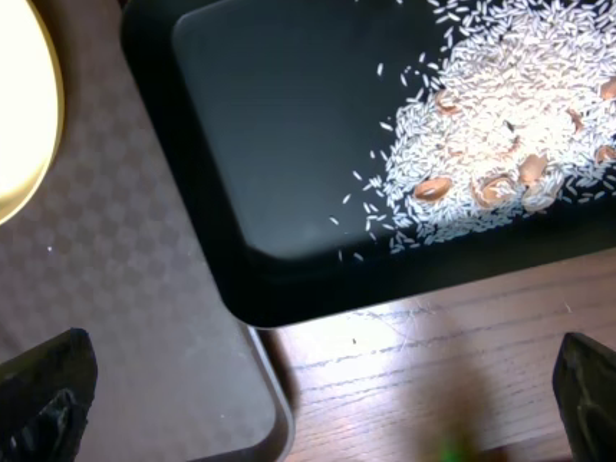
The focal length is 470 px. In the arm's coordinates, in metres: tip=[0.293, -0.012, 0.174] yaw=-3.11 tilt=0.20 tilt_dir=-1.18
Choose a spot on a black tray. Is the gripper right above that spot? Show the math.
Black tray: pixel (254, 43)
Where the gripper would land: (343, 186)
Offset right in the image ~ -0.050 m
Offset up in the image ~ 0.080 m
Image right, in the arm's axes = (cos(yaw), sin(yaw)) = (cos(-3.11), sin(-3.11)) = (-1.000, -0.032)
Image up, in the arm's axes = (-sin(yaw), cos(yaw)) = (0.032, -1.000)
Move = offset right * image right + offset up * image up = -0.050 * (-1.000, -0.032) + 0.080 * (0.032, -1.000) = (0.053, -0.078) m
Target = tip + move = (0.293, -0.012) + (0.053, -0.078) = (0.346, -0.090) m
Length of the move = sqrt(0.053**2 + (-0.078)**2) = 0.094 m
Lined up (within 0.02 m)? 0.094 >= 0.02, so no
